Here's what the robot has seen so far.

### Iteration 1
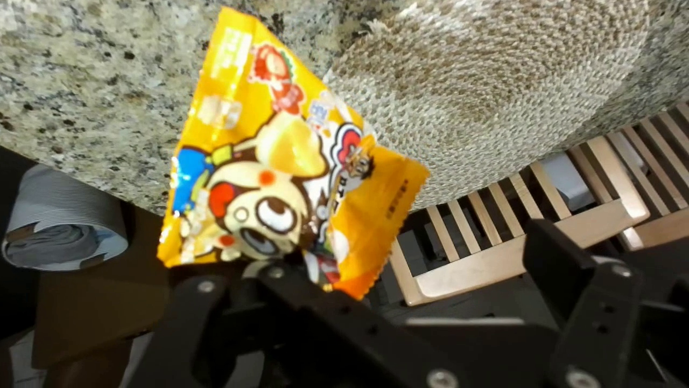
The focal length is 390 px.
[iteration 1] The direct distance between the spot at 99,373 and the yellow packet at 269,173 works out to 2.242 m.

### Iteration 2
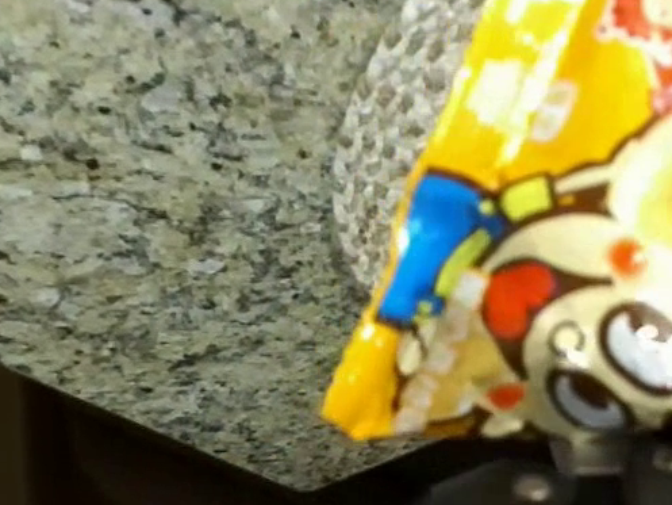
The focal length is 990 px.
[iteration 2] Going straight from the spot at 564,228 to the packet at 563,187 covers 0.006 m.
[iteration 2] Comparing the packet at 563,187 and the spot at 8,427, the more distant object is the spot at 8,427.
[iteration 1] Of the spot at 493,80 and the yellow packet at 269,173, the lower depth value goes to the yellow packet at 269,173.
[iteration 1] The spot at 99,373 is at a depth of 1.865 m.
